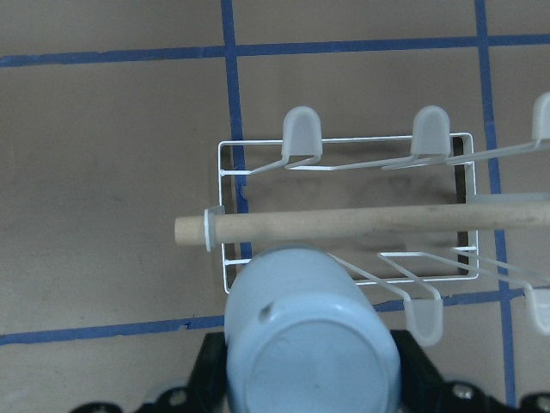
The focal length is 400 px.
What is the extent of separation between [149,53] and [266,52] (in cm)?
10.3

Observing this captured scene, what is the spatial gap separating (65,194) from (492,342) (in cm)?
41.0

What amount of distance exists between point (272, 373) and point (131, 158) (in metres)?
0.269

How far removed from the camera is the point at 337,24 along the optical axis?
1.190 ft

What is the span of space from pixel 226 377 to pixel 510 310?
337mm

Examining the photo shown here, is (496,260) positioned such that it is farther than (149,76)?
Yes

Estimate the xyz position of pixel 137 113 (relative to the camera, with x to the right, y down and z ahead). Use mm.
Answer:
(-121, -82, 350)

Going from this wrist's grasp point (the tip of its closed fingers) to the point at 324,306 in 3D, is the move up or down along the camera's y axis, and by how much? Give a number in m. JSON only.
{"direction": "up", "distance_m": 0.024}

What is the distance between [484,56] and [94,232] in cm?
38.9

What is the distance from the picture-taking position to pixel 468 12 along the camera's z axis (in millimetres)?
372

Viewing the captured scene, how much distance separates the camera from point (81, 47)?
13.63 inches

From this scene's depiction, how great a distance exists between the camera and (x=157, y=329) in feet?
1.153

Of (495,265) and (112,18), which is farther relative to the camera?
(495,265)

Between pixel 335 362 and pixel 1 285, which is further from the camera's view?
pixel 1 285

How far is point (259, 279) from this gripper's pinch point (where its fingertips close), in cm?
3.4

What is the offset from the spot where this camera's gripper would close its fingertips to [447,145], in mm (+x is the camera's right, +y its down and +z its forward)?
(76, -89, 46)

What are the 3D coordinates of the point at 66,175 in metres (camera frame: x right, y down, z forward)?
(-0.182, -0.027, 0.345)

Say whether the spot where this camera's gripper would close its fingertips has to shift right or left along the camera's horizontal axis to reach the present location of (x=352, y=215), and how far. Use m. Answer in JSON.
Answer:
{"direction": "right", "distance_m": 0.024}

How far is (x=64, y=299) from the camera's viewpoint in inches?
13.61

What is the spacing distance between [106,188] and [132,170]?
27mm

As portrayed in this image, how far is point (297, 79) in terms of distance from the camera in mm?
360

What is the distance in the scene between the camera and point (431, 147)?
0.206 meters

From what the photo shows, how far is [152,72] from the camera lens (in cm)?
35.1

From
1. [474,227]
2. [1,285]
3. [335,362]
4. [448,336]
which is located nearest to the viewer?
[335,362]

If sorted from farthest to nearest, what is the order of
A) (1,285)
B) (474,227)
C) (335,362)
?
(1,285) → (474,227) → (335,362)

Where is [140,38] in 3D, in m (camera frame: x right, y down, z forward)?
(-0.119, -0.147, 0.350)

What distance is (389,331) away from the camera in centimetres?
14.5
